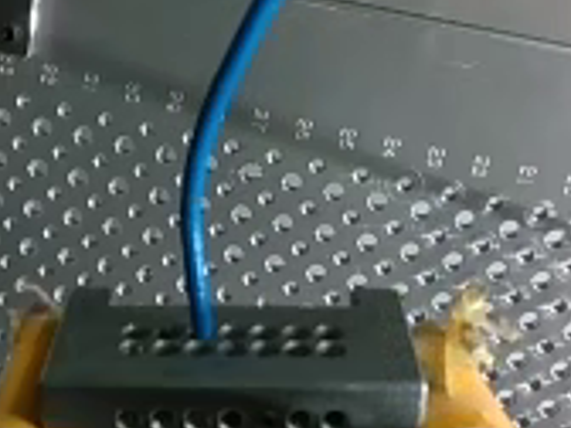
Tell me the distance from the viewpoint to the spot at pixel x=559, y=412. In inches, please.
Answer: 18.9 inches
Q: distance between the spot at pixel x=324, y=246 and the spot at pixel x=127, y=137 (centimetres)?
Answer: 10.4 centimetres
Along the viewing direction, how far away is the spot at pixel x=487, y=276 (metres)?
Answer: 0.467 metres
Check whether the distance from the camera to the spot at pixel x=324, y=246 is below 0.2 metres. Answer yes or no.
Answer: no
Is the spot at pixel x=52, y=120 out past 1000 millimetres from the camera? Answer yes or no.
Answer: no
